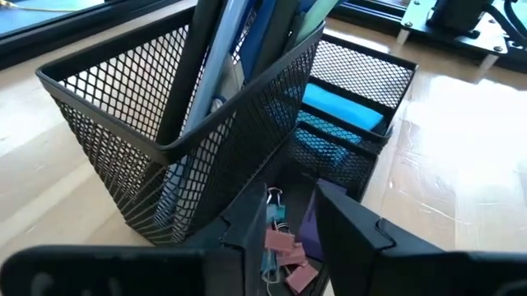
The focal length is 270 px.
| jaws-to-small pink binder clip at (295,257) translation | 0.6 centimetres to the right, 4.7 centimetres down and 1.8 centimetres forward |
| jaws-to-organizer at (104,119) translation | 5.3 centimetres to the left, 3.9 centimetres up and 2.7 centimetres back |
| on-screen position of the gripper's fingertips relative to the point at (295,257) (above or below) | above |
